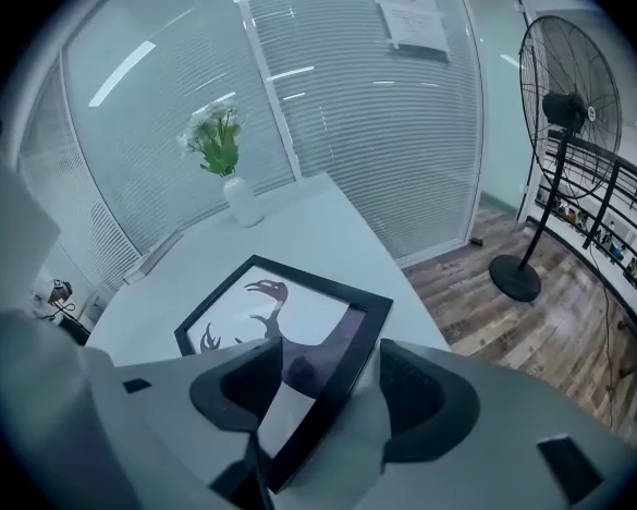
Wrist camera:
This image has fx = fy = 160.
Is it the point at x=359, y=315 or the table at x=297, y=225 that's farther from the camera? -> The table at x=297, y=225 is further.
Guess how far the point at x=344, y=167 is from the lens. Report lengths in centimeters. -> I'd estimate 67.3 cm.
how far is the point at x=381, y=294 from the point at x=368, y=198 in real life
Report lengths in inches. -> 28.3 in or so.
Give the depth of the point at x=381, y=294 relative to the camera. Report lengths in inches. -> Its depth is about 6.2 in.
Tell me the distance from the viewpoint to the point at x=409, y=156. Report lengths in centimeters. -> It's roughly 65.8 cm from the lens.
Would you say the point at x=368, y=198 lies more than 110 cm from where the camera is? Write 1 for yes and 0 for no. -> 0
